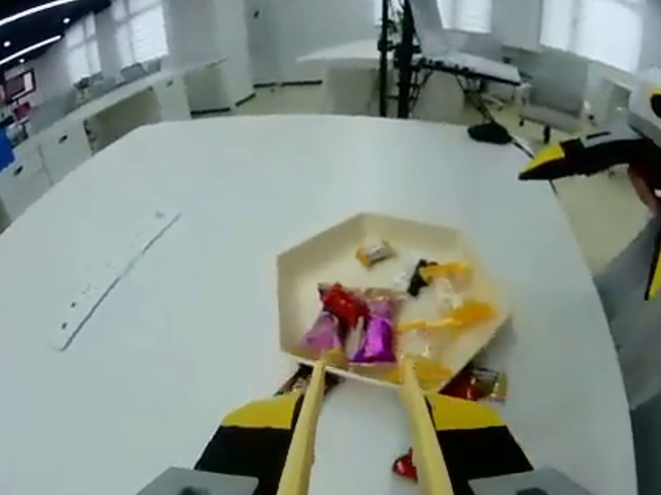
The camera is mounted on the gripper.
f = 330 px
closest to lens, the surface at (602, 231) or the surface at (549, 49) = the surface at (602, 231)
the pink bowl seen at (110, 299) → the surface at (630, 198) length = not in the image
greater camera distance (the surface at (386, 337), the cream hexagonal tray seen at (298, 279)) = the cream hexagonal tray seen at (298, 279)
